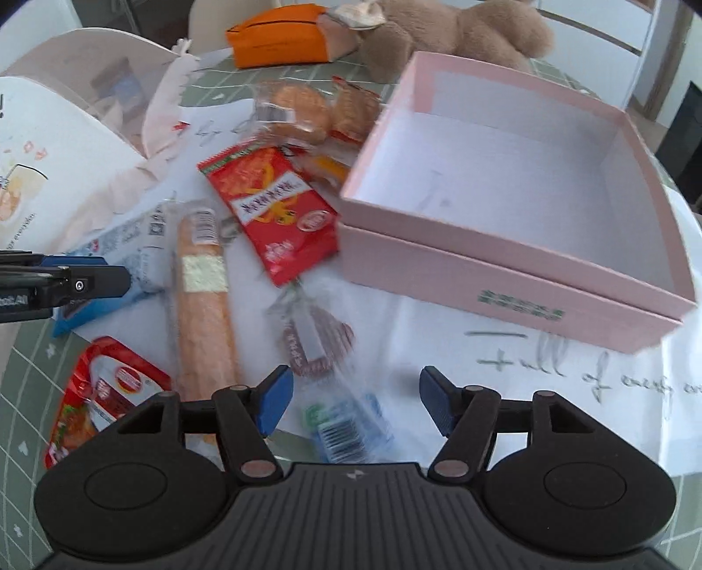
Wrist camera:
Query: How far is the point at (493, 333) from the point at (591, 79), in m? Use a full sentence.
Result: The vector from the point at (493, 333) to the point at (591, 79) has a length of 1.24 m.
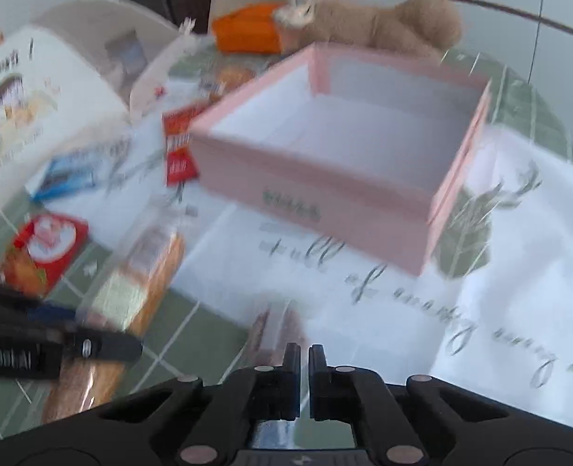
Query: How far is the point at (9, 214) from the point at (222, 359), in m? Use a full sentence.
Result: The vector from the point at (9, 214) to the point at (222, 359) has a length of 0.41 m.
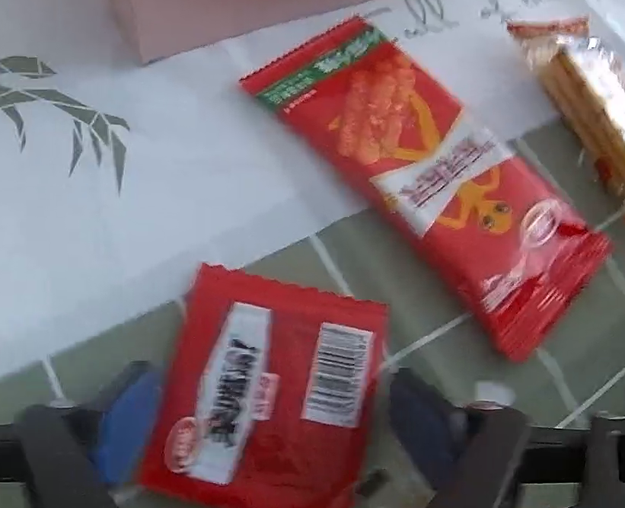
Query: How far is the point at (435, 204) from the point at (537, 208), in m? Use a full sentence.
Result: The vector from the point at (435, 204) to the point at (537, 208) has a length of 0.04 m.
